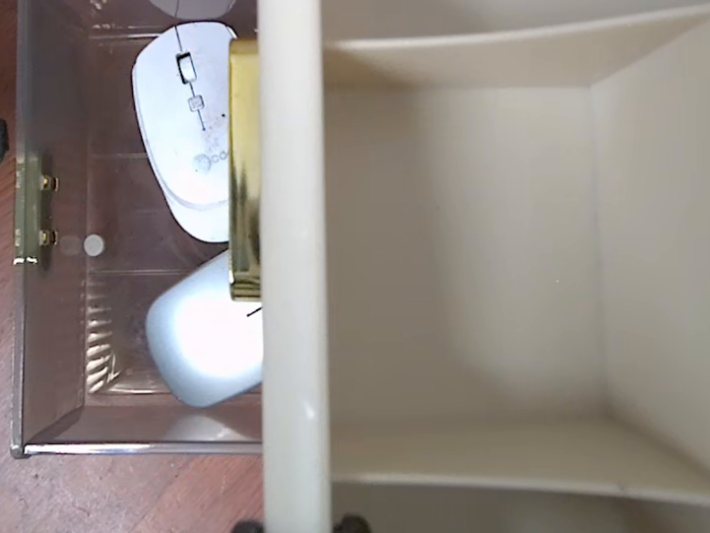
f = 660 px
(1) The spot at pixel (x=183, y=480) and the spot at pixel (x=568, y=312): distance? [cm]
Solution: Close to 25.3 cm.
(2) Tell me the distance from the viewpoint to the spot at pixel (x=156, y=100). [cm]
Solution: It's 29.1 cm away.
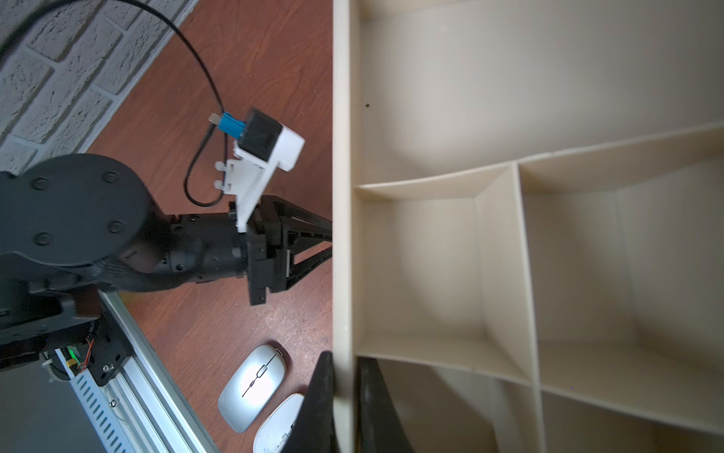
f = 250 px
(3) The spot at pixel (x=244, y=84) and the spot at pixel (x=185, y=114): distance? [cm]
Solution: Close to 11.5 cm.
(4) Tell me the distance from the viewpoint to the spot at pixel (x=250, y=92). [cm]
Solution: It's 40.7 cm away.
